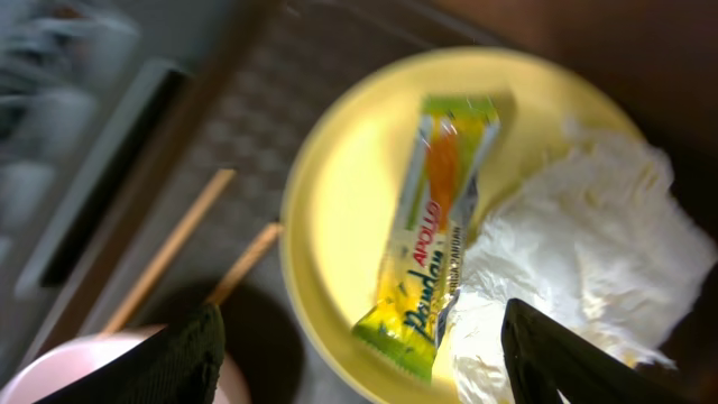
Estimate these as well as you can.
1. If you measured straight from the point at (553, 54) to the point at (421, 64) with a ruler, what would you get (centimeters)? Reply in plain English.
I get 7.9 cm.
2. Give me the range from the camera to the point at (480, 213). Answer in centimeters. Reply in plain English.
19.2 cm from the camera.
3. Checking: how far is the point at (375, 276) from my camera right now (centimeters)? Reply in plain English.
19.6 cm or so.
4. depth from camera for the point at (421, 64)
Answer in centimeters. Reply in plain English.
That's 19.0 cm.
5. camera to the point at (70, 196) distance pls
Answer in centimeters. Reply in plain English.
It's roughly 19.2 cm from the lens.
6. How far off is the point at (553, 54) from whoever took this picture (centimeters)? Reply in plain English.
Its depth is about 20.4 cm.
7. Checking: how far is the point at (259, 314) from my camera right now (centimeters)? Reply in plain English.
20.9 cm or so.
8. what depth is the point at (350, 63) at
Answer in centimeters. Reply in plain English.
I'd say 21.4 cm.
